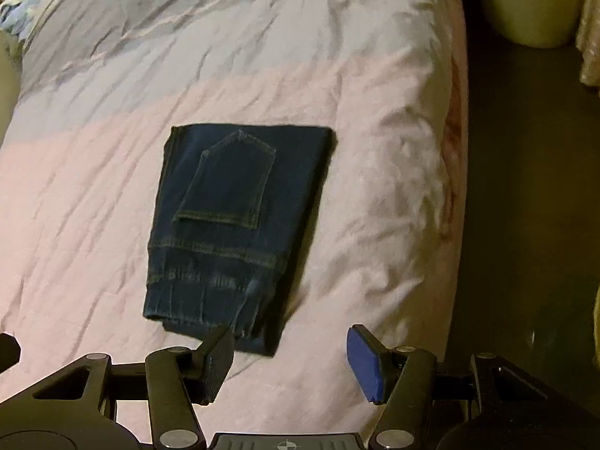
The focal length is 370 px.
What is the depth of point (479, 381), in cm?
7.2
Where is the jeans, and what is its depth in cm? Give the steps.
Location: (236, 189)
Endpoints: (196, 337), (253, 126)
Size in the image = √((253 − 196)² + (337 − 126)²) = 219 px
True size ≈ 29.2 cm
Distance = focal length × true size / size in the image = 370 × 29.2 / 219 = 49.3 cm
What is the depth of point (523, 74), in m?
0.882
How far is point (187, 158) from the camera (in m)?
0.515
